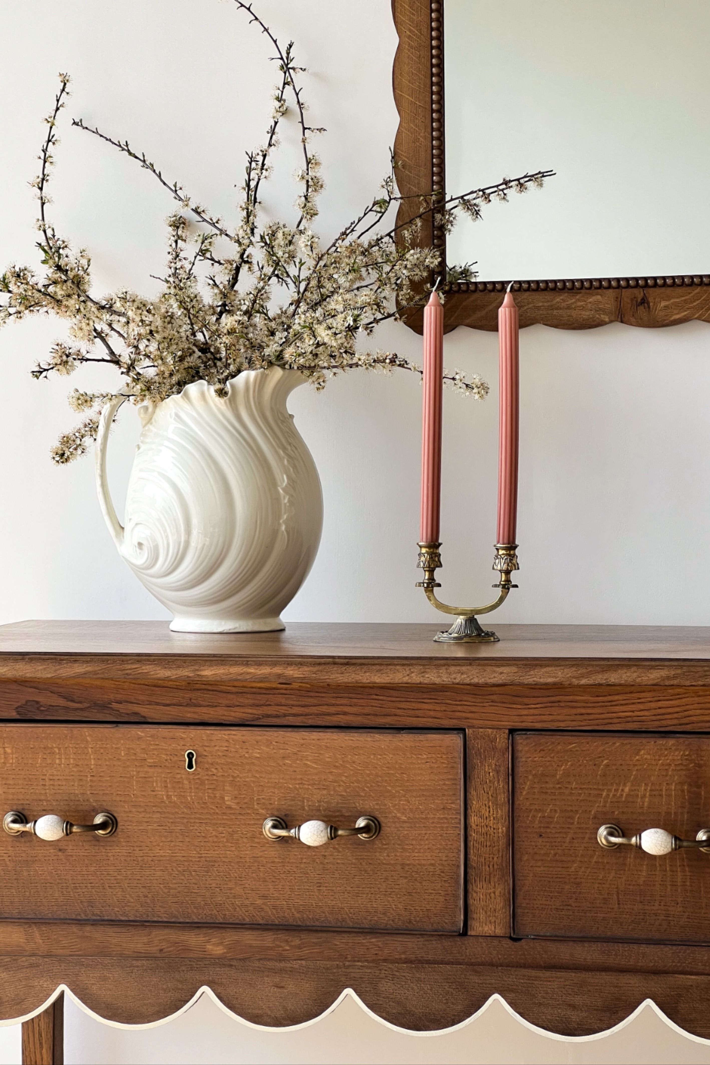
Input: I need the actual distance from the brass drawer pull located at [319, 831] to the brass candelabra located at [466, 614], not the on-screen one.
Output: The direct distance between the brass drawer pull located at [319, 831] and the brass candelabra located at [466, 614] works out to 26.0 centimetres.
Input: Okay, and how long is the brass drawer pull located at [319, 831]?
Output: At full length, the brass drawer pull located at [319, 831] measures close to 9.6 centimetres.
Input: What does the pink taper candle located at [507, 420] measure lengthwise?
Output: Judging from the image, the pink taper candle located at [507, 420] is about 22.7 centimetres long.
Input: ok so the pitcher handle located at [102, 469] and the brass drawer pull located at [319, 831], which one is further away from the camera in this shot
Output: Comparing how far the pitcher handle located at [102, 469] and the brass drawer pull located at [319, 831] are from the camera, the farther is the pitcher handle.
Input: Judging by the image, how wide do you think the brass candelabra located at [466, 614] is?
Output: The breadth of the brass candelabra located at [466, 614] is about 10.0 centimetres.
Input: Determine the distance from the pitcher handle located at [102, 469] to the white ceramic pitcher located at [219, 503].
Output: A straight line from the pitcher handle located at [102, 469] to the white ceramic pitcher located at [219, 503] would be 17.5 centimetres long.
Input: Do you know how wide the white ceramic pitcher located at [219, 503] is?
Output: The width across the white ceramic pitcher located at [219, 503] works out to 22.8 centimetres.
